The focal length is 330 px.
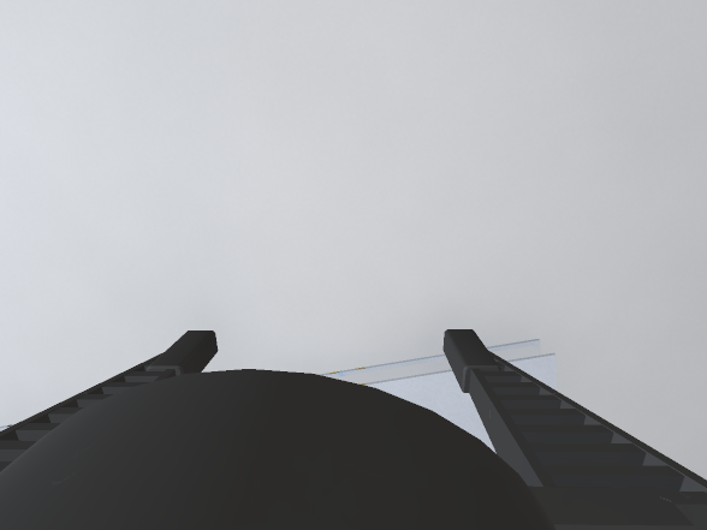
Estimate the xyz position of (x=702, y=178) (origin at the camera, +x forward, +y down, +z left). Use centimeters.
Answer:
(9.3, -2.4, -9.6)

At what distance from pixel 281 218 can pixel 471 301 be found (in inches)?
2.46

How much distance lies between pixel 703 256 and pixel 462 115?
0.084m

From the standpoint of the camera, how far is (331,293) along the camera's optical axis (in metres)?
0.102

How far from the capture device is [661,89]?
8.7 cm

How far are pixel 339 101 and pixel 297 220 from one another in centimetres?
3.3

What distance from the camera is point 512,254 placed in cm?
9.9

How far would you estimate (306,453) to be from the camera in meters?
0.021

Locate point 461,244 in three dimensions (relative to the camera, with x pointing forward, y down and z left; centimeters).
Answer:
(9.8, -0.6, -3.1)

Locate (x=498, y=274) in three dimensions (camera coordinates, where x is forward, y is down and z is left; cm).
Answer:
(10.0, 0.3, -4.3)

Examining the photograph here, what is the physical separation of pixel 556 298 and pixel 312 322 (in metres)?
0.076

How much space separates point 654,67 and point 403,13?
0.065m

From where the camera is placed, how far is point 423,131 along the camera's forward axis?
0.090 meters

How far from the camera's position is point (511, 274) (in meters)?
0.100

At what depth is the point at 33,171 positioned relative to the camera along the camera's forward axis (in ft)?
0.307

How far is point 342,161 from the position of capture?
0.303 ft

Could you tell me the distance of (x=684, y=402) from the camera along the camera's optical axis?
112 millimetres

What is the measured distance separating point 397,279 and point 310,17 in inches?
2.81
